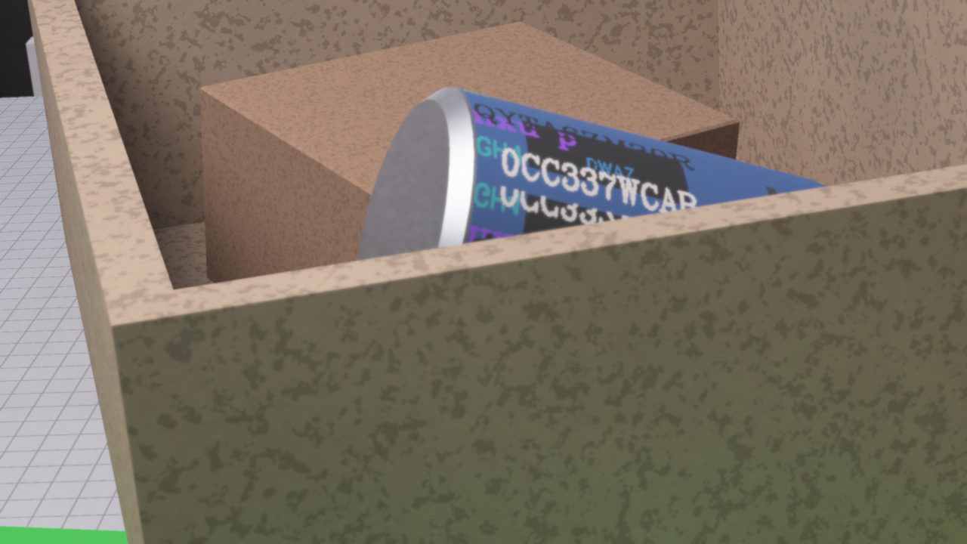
Prompt: Is pixel column 526, row 468 nearer to the point the photo was taken from than pixel column 220, row 13?
Response: Yep.

Prompt: Is pixel column 428, row 251 nearer to the point the photo was taken from than pixel column 191, row 103?
Response: Yep.

Prompt: Is pixel column 854, row 74 nearer to the point the photo was taken from than pixel column 446, row 107?
Response: Nope.

Prompt: Tell me the distance from the viewpoint to pixel column 542, row 44. (in inches) Use a full sentence.
Response: Measured from the camera, pixel column 542, row 44 is 24.7 in away.

Prompt: If you measured straight from pixel column 854, row 74 to pixel column 191, row 103 with a ruler, what would you get, in inches? Use a full sentence.
Response: distance from pixel column 854, row 74 to pixel column 191, row 103 is roughly 10.4 in

